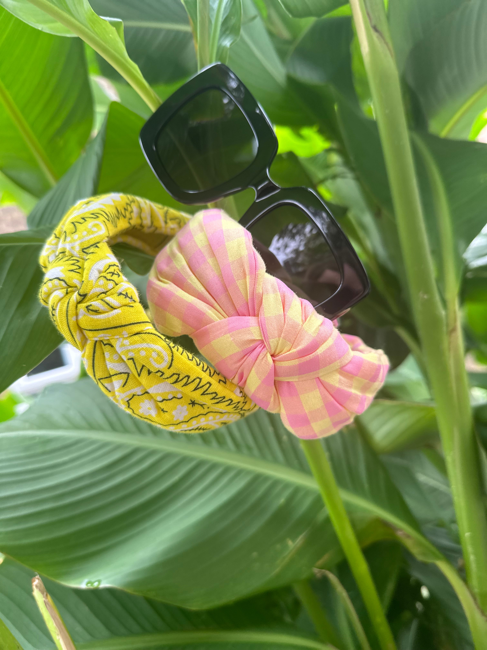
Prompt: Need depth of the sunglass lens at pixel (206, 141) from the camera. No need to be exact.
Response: The depth is 28 cm.

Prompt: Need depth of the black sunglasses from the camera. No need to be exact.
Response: The depth is 28 cm.

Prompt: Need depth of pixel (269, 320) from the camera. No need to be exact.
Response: The depth is 22 cm.

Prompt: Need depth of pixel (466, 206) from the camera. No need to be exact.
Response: The depth is 32 cm.

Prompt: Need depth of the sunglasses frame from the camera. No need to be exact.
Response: The depth is 27 cm.

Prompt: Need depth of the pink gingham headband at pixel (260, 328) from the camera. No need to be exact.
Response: The depth is 22 cm.

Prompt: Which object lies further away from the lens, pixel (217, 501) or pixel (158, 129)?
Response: That's pixel (217, 501).

